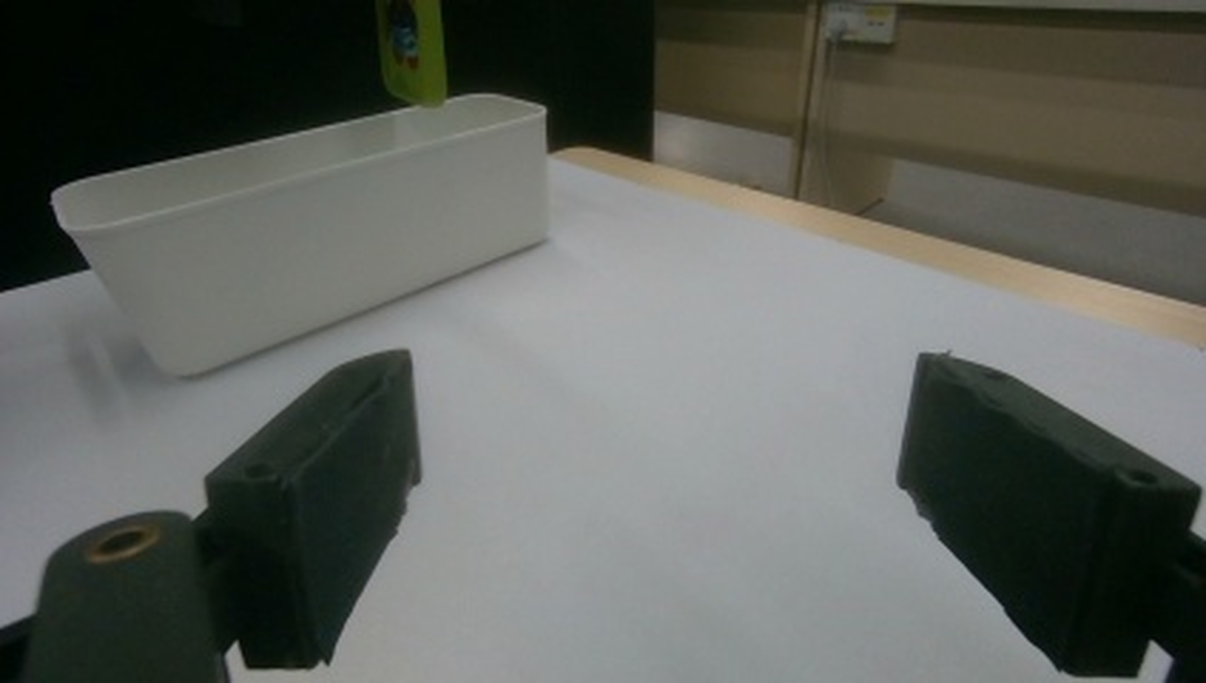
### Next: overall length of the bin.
10.1 inches

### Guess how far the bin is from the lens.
13.4 inches

